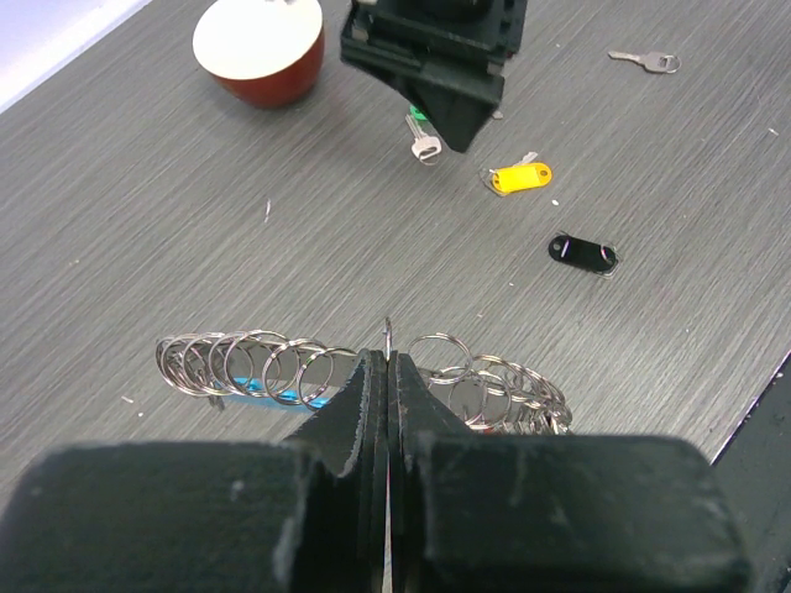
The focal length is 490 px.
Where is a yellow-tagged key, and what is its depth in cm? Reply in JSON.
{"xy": [532, 176], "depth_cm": 39.5}
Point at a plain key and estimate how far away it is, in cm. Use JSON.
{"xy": [658, 62], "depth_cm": 42.7}
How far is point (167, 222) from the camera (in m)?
0.427
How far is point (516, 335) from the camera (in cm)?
35.0
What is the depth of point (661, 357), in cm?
33.2
